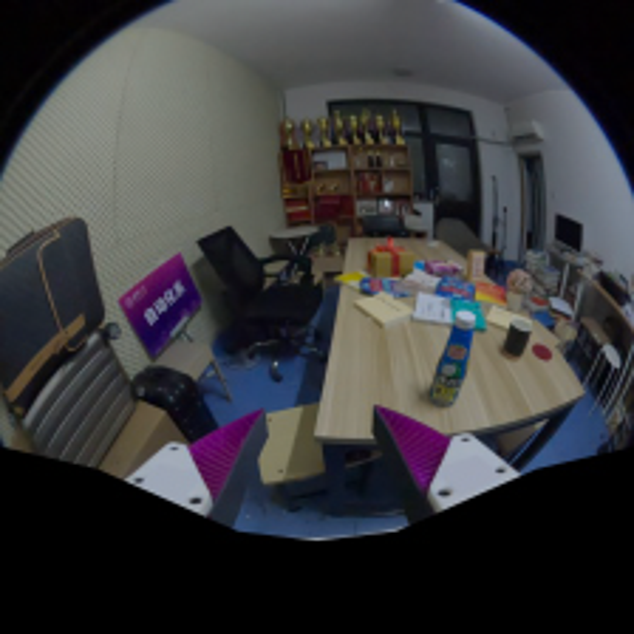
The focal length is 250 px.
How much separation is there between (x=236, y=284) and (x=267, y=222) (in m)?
1.542

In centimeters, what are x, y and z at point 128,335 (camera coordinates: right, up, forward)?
(-101.8, -10.6, 103.0)

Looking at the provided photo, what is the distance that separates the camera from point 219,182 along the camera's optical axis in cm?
175.8

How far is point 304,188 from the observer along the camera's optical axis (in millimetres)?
3180

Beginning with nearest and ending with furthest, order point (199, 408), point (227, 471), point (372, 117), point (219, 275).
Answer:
point (227, 471) → point (199, 408) → point (219, 275) → point (372, 117)

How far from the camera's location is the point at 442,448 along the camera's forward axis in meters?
0.087

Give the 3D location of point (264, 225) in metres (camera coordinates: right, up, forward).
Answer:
(-0.638, 1.072, 2.747)

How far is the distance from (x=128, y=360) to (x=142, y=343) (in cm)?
13.5

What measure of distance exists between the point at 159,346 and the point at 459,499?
1.548m

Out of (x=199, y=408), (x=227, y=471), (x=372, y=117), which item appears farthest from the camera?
(x=372, y=117)

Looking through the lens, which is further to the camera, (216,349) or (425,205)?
(425,205)

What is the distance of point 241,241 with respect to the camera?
175.7 cm

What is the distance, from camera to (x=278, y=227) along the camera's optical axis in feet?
10.484

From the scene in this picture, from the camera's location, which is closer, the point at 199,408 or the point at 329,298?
the point at 199,408

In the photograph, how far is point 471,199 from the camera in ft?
10.080

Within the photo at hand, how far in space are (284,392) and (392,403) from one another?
3.900 ft

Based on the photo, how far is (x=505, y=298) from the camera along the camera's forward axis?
2.764 feet

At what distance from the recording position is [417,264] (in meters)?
1.282

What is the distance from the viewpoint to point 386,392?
541 mm

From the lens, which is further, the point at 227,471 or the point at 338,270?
the point at 338,270

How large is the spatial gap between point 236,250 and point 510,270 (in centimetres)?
409.7

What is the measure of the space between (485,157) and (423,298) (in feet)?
12.377

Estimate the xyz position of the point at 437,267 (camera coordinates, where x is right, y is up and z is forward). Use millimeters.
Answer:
(591, 240, 1117)
